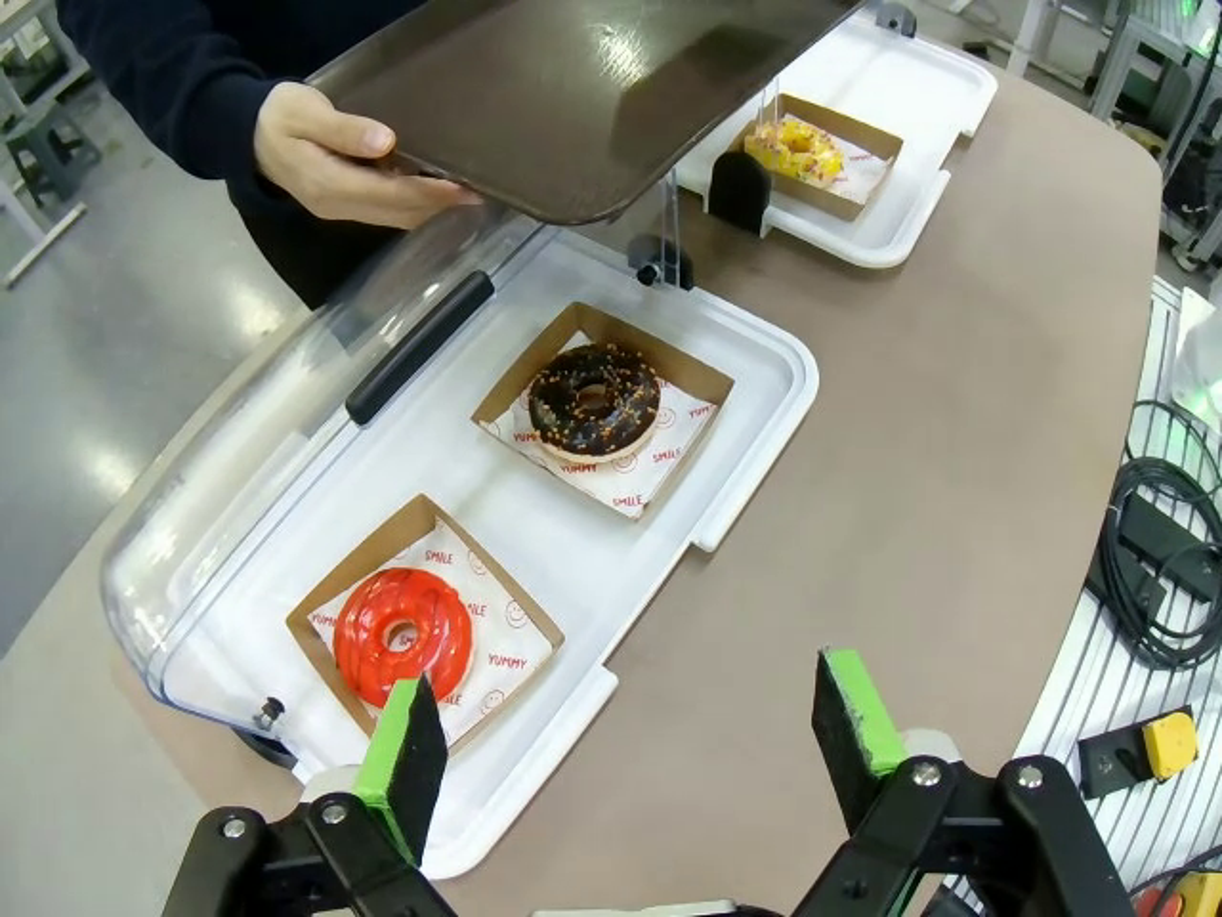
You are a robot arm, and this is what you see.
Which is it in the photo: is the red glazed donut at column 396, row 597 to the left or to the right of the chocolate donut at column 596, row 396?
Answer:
left
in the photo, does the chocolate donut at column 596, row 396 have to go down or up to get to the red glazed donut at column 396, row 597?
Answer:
down
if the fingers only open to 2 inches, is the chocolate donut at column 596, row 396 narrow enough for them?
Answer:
Nope
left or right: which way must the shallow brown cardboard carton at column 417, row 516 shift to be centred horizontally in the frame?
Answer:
right
